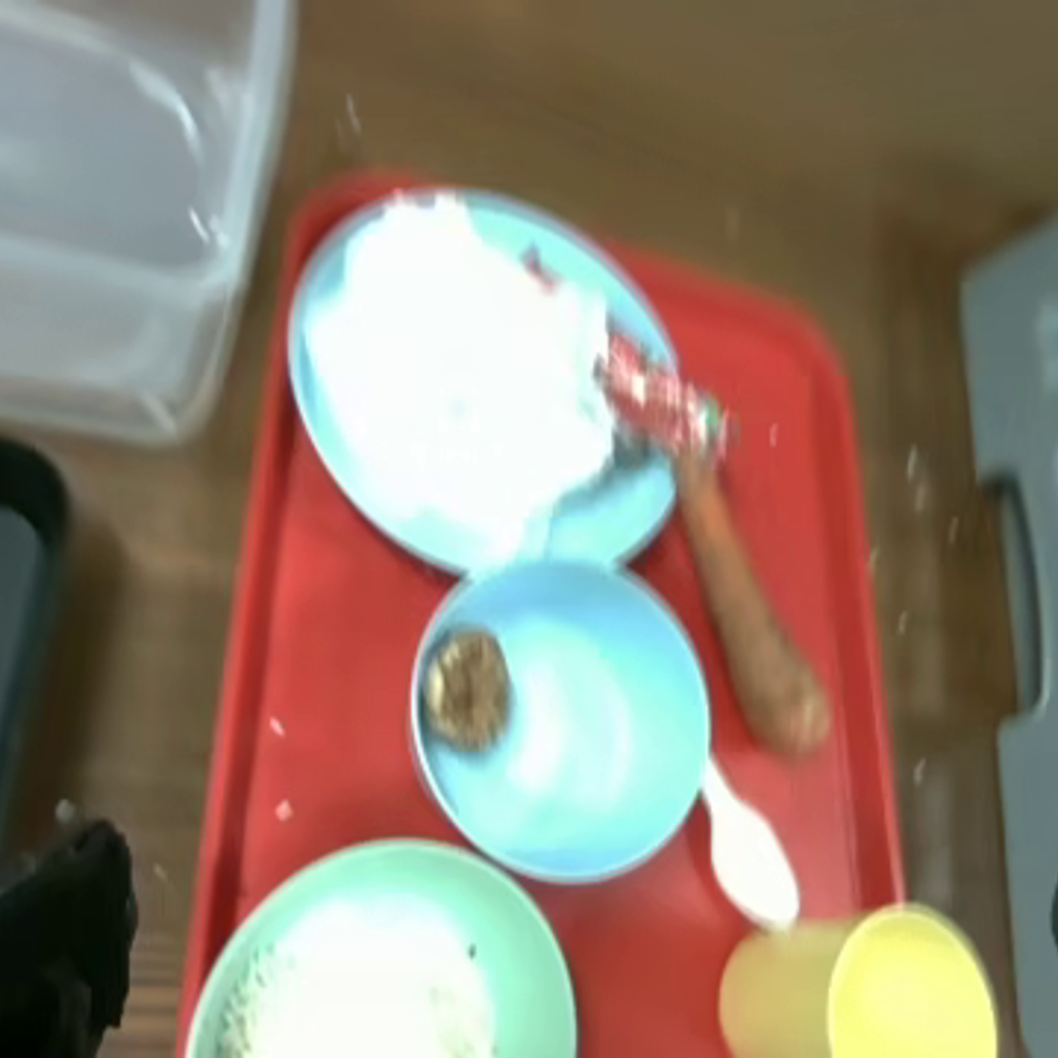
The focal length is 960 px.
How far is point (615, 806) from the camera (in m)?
0.371
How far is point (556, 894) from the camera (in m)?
0.368
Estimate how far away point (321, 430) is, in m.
0.368
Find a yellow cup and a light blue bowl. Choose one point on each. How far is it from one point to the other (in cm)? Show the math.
Yellow cup: at (865, 985), depth ≈ 34.2 cm
Light blue bowl: at (571, 803), depth ≈ 37.8 cm
Difference across the image ≈ 12.1 cm
Depth difference = 37.8 - 34.2 = 3.6 cm
Distance = √(difference across the image² + depth difference²) = √(12.1² + 3.6²) = 12.6 cm
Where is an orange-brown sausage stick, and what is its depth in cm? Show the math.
Pixel: (771, 677)
Edges: (676, 484), (807, 750)
Apparent size = √((807 - 676)² + (750 - 484)²) = 297 px
True size ≈ 12.8 cm
Depth = focal length · true size / apparent size = 960 · 12.8 / 297 = 41.4 cm
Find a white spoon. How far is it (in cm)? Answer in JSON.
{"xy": [753, 868], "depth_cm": 40.1}
